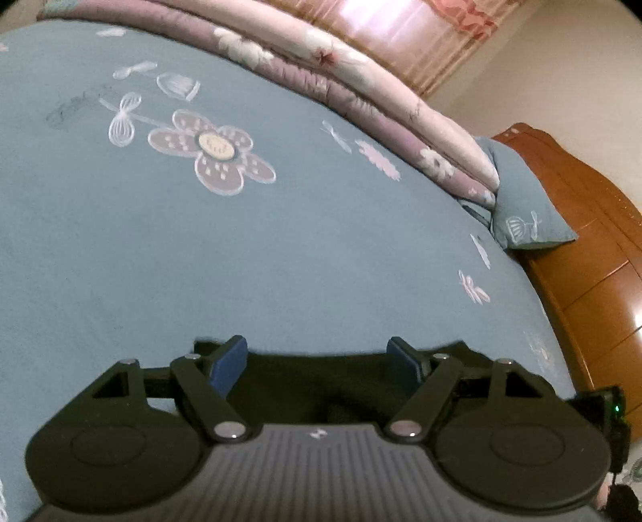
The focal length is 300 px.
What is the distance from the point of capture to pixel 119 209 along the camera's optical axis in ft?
0.689

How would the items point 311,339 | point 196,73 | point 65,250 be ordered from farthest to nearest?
1. point 196,73
2. point 311,339
3. point 65,250

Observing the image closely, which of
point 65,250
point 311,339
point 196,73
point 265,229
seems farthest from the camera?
point 196,73

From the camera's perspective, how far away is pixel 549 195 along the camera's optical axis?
1070 mm

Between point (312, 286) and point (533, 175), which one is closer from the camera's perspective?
point (312, 286)

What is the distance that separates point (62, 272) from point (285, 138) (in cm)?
40.5

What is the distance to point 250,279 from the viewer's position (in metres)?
0.253

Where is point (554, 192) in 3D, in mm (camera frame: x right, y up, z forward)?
(1120, 376, 1055)

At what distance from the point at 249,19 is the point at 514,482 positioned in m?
0.891

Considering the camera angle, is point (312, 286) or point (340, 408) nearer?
point (340, 408)

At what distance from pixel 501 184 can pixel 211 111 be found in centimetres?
110.2

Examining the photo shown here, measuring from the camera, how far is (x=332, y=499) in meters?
0.040

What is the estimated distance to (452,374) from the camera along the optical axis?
0.273 feet

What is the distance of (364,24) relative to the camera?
1.560 meters

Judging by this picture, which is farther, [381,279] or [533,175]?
[533,175]

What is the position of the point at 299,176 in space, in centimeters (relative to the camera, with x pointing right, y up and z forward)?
(-2.7, 13.6, 41.1)

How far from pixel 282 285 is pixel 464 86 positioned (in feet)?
8.482

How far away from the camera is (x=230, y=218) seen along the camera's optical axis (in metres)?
0.283

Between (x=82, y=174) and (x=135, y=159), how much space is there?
0.064 metres

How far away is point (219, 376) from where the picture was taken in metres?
0.098

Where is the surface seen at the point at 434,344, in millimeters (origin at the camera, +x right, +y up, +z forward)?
(146, -92, 351)

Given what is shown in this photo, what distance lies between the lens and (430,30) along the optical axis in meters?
1.559

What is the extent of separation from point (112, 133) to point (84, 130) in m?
0.037
